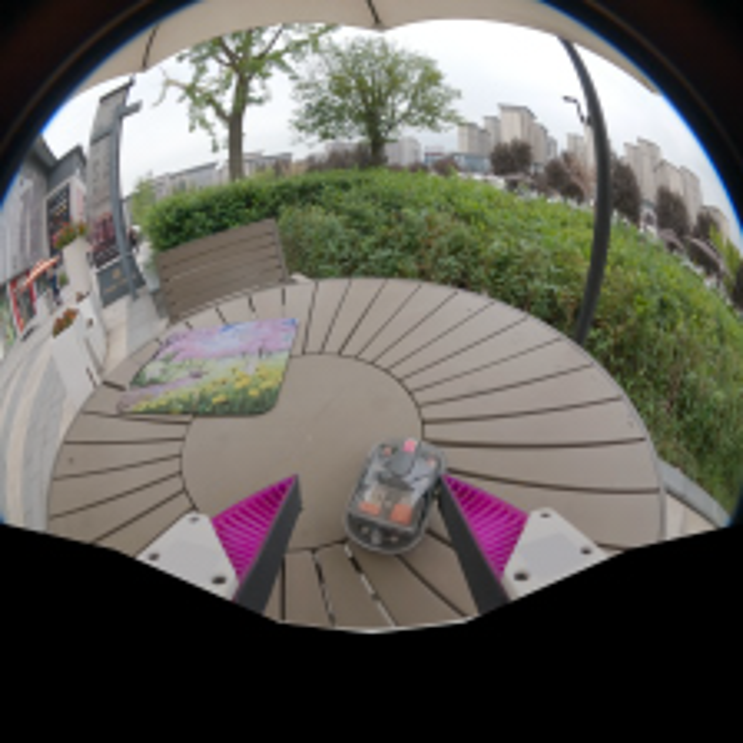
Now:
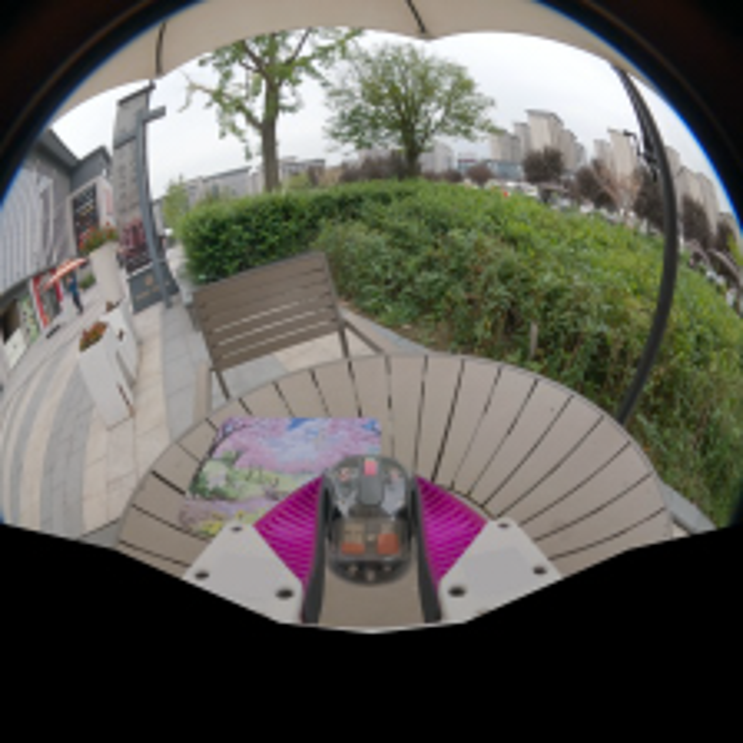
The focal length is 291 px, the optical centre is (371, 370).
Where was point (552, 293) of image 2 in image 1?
[502, 262]
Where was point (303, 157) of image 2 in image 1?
[270, 151]
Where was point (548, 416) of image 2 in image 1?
[464, 313]
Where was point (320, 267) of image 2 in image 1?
[270, 231]
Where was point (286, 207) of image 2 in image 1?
[249, 195]
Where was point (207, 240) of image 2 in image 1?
[172, 228]
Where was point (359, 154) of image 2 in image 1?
[325, 146]
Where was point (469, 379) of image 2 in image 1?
[390, 293]
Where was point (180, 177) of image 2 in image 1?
[149, 173]
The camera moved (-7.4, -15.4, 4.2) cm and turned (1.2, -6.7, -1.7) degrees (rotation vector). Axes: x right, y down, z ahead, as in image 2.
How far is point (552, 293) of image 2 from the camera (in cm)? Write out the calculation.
Match in image 1: (502, 262)
Lens distortion: too large to triangulate
Depth by eye ≈ 138.4 cm
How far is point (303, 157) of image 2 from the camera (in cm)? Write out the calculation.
Match in image 1: (270, 151)
Lens distortion: too large to triangulate
Depth by eye ≈ 423.2 cm
